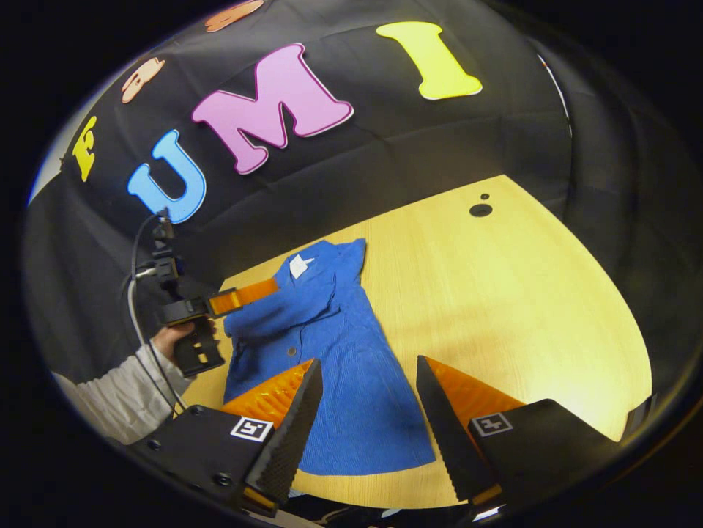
Find the distance between the worktop at <514, 308> and the camera. Around 28.3cm.
Which sits closer to the camera, the surface at <447, 410> or the surface at <360, 274>, in this frame? Looks like the surface at <447, 410>.
Distance of the surface at <392, 358> from the lens? It's roughly 31.7cm from the lens.
